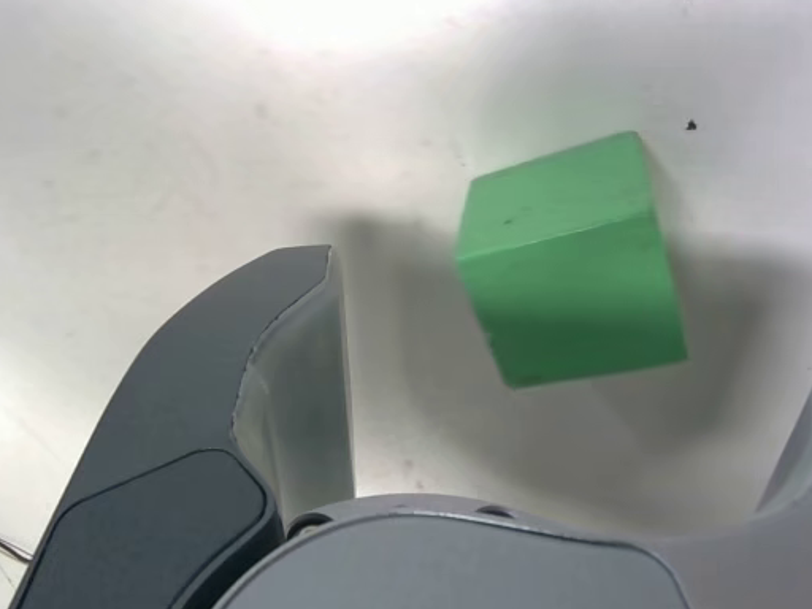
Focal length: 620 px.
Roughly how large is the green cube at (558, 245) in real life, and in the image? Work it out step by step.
Real size ~ 5.3 cm
Opposite edges: (538, 159), (588, 374)
Size in pixels = sqrt((588 - 538)**2 + (374 - 159)**2) = 221 px
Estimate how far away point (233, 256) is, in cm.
20.0
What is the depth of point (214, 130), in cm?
17.5
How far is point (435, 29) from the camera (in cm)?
14.4
